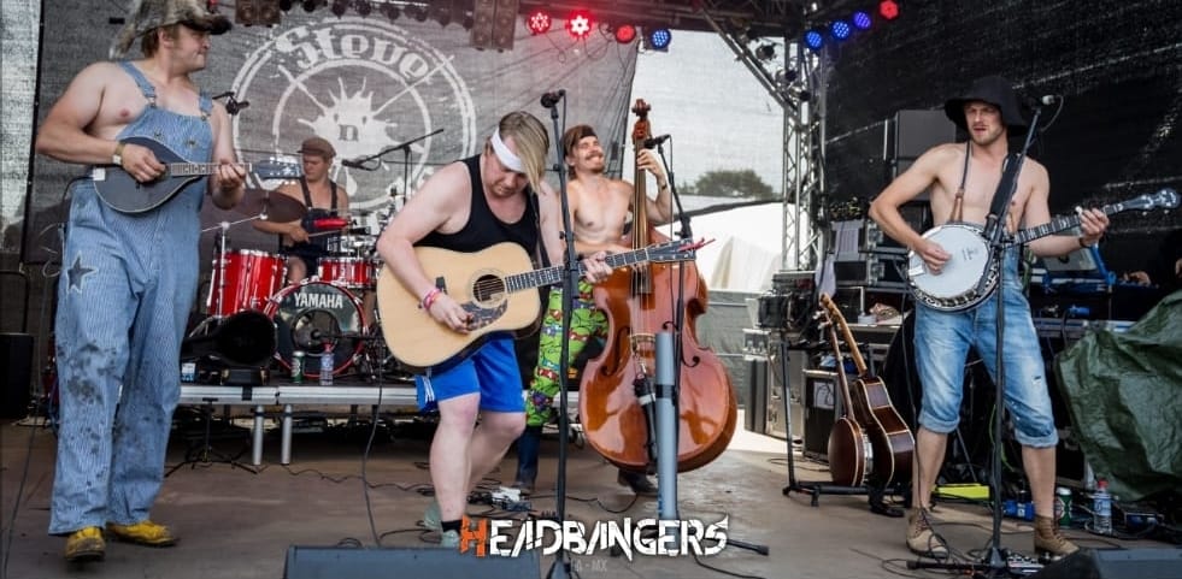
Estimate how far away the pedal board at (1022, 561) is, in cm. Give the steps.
Edges: (1006, 556), (1043, 567)
Physical size ≈ 15.5 cm
Size in pixels = √((1043 − 1006)² + (567 − 556)²) = 39 px
Focal length ≈ 1060 px
Depth = focal length × physical size ÷ size in pixels = 1060 × 15.5 ÷ 39 = 421.3 cm
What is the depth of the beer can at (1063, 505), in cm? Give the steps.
Edges: (1064, 486), (1063, 525)
Physical size ≈ 20.8 cm
Size in pixels = √((1064 − 1063)² + (525 − 486)²) = 39 px
Depth = focal length × physical size ÷ size in pixels = 1060 × 20.8 ÷ 39 = 565.3 cm
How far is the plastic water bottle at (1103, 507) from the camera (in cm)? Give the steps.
Edges: (1101, 479), (1103, 534)
Physical size ≈ 28.6 cm
Size in pixels = √((1103 − 1101)² + (534 − 479)²) = 55 px
Depth = focal length × physical size ÷ size in pixels = 1060 × 28.6 ÷ 55 = 551.2 cm
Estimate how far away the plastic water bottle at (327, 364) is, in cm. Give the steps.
Edges: (329, 343), (326, 385)
Physical size ≈ 31.3 cm
Size in pixels = √((329 − 326)² + (385 − 343)²) = 42 px
Depth = focal length × physical size ÷ size in pixels = 1060 × 31.3 ÷ 42 = 790.0 cm
